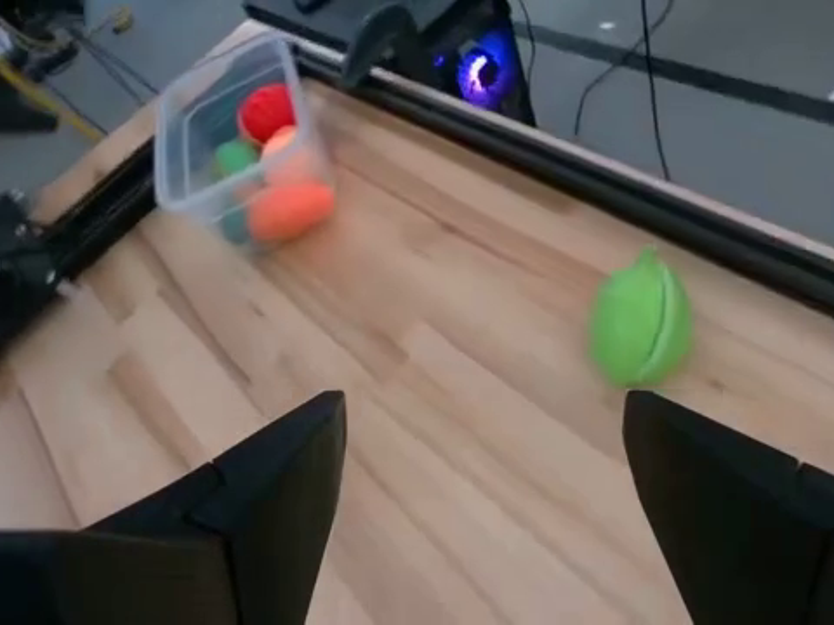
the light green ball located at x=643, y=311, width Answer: 57 mm
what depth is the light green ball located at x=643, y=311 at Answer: 287 mm
